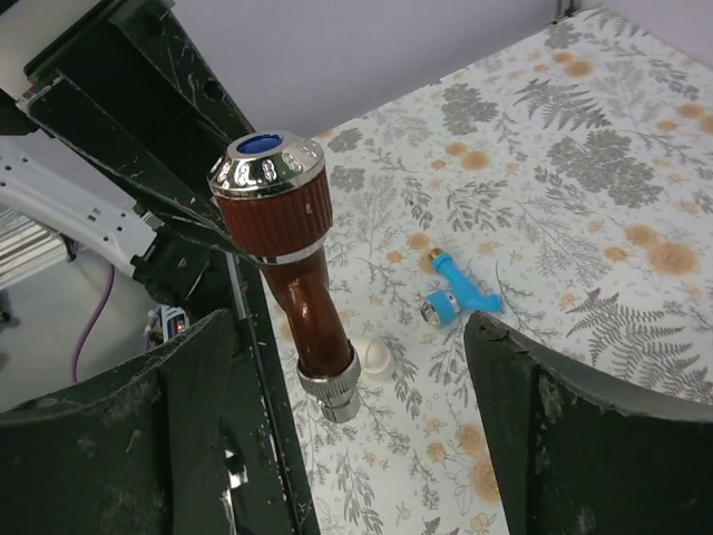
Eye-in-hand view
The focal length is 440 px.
Question: If a zoomed-in crop is centered on the reddish-brown faucet at <269, 178> and I want it on the blue faucet at <441, 305> instead, which way do I slide the crop, right or left?
Answer: right

Question: To put the reddish-brown faucet at <269, 178> on the opposite side of the blue faucet at <441, 305> in the camera's view, should it be moved left or right?
Answer: right

Question: To focus on the reddish-brown faucet at <269, 178> instead of the blue faucet at <441, 305>, should a photographer set the lens farther or nearer?
Answer: nearer

